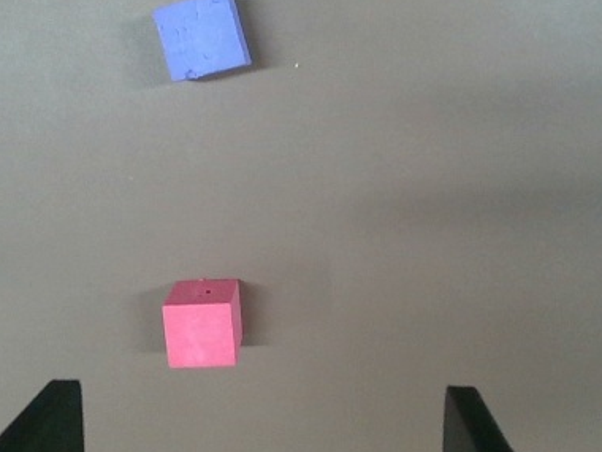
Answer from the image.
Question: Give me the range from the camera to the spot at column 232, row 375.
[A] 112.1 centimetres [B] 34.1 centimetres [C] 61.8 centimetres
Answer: [C]

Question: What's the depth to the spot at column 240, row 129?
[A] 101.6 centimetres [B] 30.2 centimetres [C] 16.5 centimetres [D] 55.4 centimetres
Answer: [D]

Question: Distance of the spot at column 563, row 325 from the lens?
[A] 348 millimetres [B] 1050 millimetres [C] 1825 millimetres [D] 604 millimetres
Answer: [D]

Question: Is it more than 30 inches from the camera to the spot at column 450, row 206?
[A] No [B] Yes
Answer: [A]

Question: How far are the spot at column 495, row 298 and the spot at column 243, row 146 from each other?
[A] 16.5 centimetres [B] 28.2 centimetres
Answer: [B]

